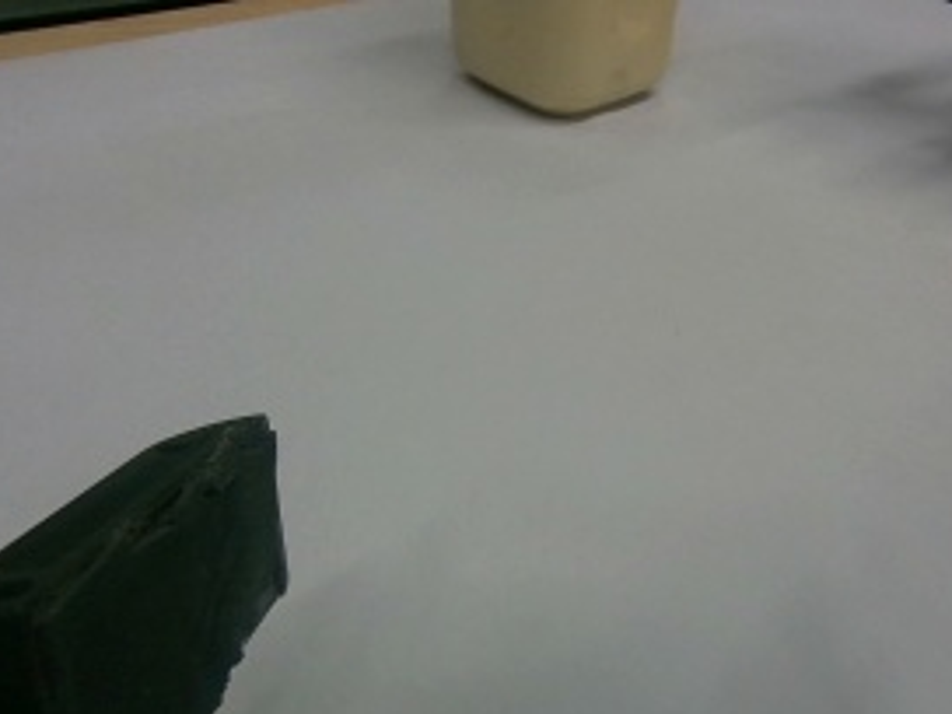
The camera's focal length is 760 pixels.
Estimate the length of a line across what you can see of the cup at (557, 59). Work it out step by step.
Actual span: about 9.9 cm
Edge pixels: (456, 59), (670, 59)
Apparent span = 670 - 456 = 214 px
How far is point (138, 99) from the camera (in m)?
0.32
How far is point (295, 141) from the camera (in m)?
0.30
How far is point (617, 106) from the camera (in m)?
0.36
